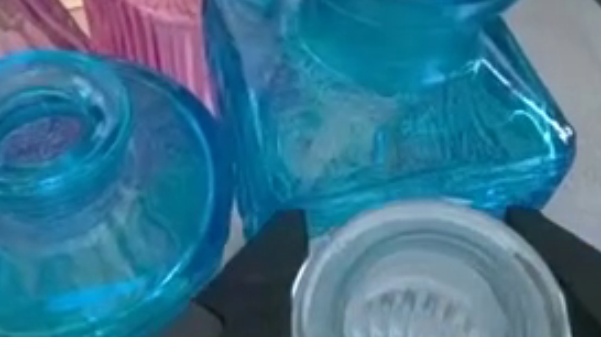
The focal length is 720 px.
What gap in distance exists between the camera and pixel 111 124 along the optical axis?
0.133 m

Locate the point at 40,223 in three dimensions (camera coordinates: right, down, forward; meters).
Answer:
(-0.046, 0.010, 0.129)

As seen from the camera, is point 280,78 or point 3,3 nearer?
point 280,78

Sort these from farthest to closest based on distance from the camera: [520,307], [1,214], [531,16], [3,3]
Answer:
[531,16], [3,3], [1,214], [520,307]

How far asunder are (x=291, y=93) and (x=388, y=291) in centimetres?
5.8

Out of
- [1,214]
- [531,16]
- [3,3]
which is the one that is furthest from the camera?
[531,16]

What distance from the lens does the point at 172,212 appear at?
0.446 ft

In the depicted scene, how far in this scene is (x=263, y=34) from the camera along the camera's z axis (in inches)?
5.67

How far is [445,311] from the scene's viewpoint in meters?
0.085

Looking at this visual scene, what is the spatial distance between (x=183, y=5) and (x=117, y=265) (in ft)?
0.274

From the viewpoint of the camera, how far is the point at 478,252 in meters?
0.085

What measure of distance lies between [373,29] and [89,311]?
2.75 inches

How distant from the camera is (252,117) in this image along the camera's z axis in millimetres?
136

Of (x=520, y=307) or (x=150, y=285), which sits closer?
(x=520, y=307)

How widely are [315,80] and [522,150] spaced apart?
0.041 meters

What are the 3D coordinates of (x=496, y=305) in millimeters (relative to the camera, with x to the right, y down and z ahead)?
(23, 16, 83)

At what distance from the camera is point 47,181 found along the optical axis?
4.99 inches

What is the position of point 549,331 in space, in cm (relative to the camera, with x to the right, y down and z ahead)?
(2.8, 1.8, 8.0)

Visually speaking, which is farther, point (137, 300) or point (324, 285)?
point (137, 300)

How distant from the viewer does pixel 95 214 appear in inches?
5.17

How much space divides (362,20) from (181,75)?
0.298ft

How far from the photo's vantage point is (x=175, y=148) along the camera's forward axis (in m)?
0.139

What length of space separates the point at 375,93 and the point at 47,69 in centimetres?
6.2
